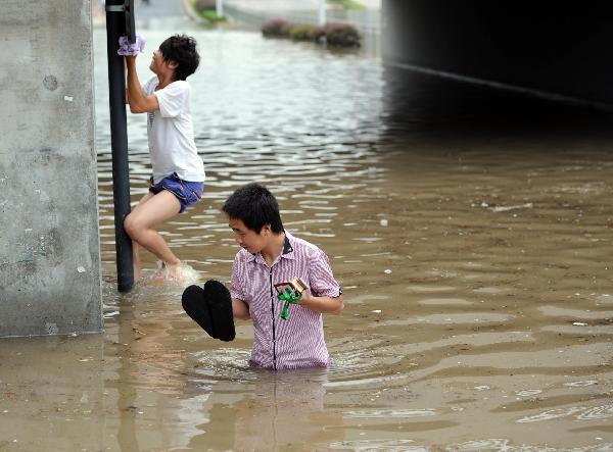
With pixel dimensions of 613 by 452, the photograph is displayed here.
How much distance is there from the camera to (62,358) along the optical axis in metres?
7.11

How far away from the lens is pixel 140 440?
571 cm

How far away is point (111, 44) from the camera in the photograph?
27.3 feet

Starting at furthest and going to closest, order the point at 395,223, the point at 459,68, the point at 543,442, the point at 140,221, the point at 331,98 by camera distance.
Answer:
the point at 459,68 > the point at 331,98 > the point at 395,223 > the point at 140,221 > the point at 543,442

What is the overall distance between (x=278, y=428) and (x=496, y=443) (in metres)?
1.00

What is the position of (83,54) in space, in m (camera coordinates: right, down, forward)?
(-1.31, -1.00, 7.35)

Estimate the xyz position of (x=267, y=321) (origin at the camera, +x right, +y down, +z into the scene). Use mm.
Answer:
(-199, 486, 6348)

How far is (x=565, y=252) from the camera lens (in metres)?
9.74

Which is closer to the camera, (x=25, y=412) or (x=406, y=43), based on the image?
(x=25, y=412)

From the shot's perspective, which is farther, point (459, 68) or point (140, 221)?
point (459, 68)

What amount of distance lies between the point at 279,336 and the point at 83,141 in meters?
1.90

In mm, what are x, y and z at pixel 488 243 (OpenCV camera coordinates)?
(1480, 141, 10188)

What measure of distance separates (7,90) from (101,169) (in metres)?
8.23

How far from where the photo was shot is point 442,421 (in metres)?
5.94

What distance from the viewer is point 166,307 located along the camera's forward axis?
27.4 ft

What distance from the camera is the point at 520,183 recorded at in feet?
44.2

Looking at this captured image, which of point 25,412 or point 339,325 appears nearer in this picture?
point 25,412

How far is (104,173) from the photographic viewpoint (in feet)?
49.4

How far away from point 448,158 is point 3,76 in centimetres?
902

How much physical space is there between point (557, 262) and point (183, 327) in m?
3.08

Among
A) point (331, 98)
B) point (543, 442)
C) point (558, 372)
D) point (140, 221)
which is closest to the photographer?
point (543, 442)

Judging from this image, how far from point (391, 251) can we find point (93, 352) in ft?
11.0

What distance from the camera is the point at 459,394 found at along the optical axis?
640 centimetres
